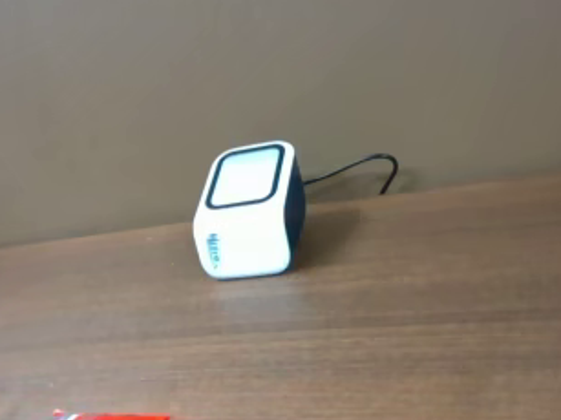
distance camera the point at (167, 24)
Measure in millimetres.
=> Roughly 616 mm.
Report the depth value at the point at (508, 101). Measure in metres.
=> The point at (508, 101) sits about 0.566 m away.
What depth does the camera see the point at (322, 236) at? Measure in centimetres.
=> The camera is 58.1 cm from the point at (322, 236).
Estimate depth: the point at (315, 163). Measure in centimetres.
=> Its depth is about 64.7 cm.
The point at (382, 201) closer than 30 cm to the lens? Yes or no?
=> no
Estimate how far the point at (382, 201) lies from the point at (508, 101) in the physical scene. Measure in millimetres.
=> They're about 155 mm apart.
